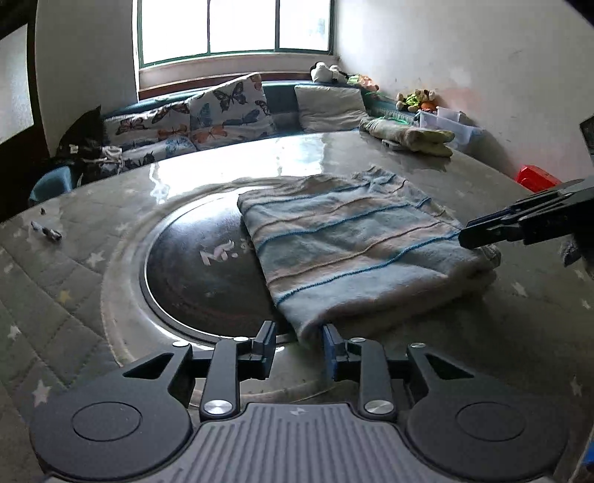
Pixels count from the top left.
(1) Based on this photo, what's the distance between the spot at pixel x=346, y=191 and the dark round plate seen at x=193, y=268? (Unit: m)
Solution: 0.183
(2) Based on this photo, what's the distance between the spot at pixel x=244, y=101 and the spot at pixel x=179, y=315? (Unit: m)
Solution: 1.854
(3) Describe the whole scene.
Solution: A folded striped cloth lies on a table with a star-patterned quilted cover, partly over a dark round disc with a shiny rim. Black gripper jaws reach in from the bottom, and another black gripper is visible at the right. Behind the table are a seat with cushions, some soft toys and a window.
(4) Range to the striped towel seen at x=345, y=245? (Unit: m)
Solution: 0.234
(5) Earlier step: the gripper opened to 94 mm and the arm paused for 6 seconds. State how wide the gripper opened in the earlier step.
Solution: The gripper opened to 94 mm.
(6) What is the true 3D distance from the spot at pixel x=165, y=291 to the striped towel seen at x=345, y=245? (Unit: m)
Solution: 0.160
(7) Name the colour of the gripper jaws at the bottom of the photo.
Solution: The gripper jaws are black.
